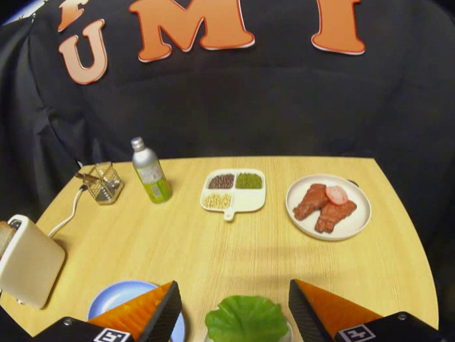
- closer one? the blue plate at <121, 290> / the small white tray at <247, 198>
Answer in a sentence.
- Of the small white tray at <247, 198> and the blue plate at <121, 290>, the one nearer the lens is the blue plate.
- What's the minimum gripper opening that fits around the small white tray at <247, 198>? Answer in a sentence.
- In reality, the small white tray at <247, 198> is 160 mm wide.
